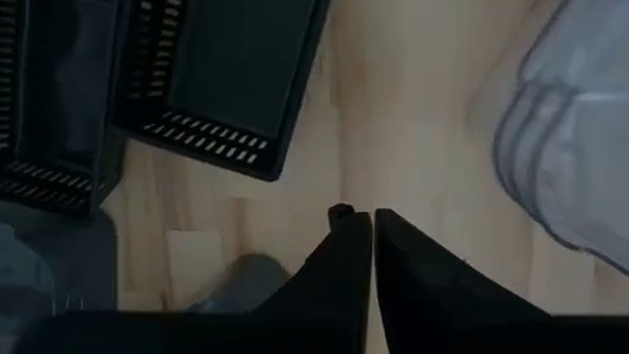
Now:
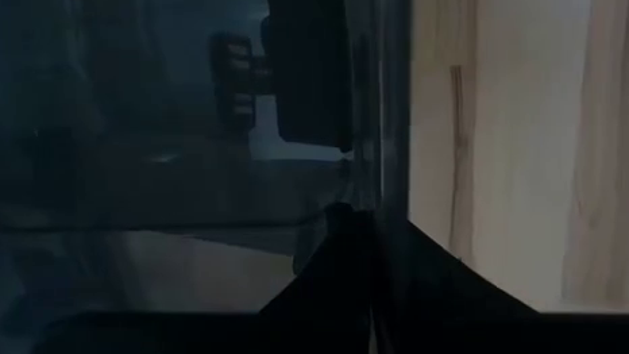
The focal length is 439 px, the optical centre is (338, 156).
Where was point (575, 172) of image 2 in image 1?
hidden
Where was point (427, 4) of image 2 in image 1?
[143, 260]
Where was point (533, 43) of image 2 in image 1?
[199, 282]
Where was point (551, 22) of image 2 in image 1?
[206, 273]
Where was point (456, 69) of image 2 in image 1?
[162, 293]
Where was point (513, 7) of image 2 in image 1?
[187, 265]
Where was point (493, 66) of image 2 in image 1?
[181, 293]
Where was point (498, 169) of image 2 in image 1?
hidden
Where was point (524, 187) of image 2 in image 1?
out of view
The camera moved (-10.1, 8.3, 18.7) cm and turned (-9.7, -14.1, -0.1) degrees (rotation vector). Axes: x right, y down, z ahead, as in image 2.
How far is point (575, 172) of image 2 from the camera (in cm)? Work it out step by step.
Same point in image 1: hidden, so can't triangulate
Depth by eye ≈ 19.3 cm
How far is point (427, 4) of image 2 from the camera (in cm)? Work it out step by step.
Same point in image 1: (143, 260)
Lens distortion: small
With the camera's turn undone = (143, 260) rotated by (9.7, 14.1, 0.1) degrees = (265, 179)
Shift in y = 179 - 4 = 175 px
Pixels from centre = 179 - 156 = 23 px
Depth = (focal length × move down - pixels from centre × move ahead) / shift = (439 × 8.3 - 23 × 18.7) / 175 = (3643.7 - 430.1) / 175 = 3213.6 / 175 = 18.4 cm
